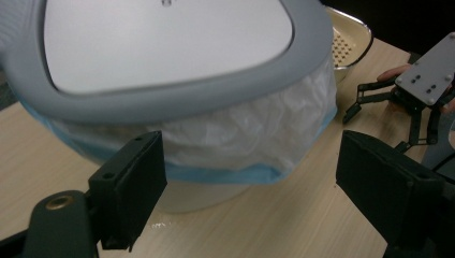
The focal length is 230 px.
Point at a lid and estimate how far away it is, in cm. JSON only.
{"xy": [161, 43], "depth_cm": 14.1}
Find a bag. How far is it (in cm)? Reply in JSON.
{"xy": [241, 140], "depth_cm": 14.3}
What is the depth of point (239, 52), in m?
0.138
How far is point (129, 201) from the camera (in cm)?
6.9
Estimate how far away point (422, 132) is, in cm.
37.4
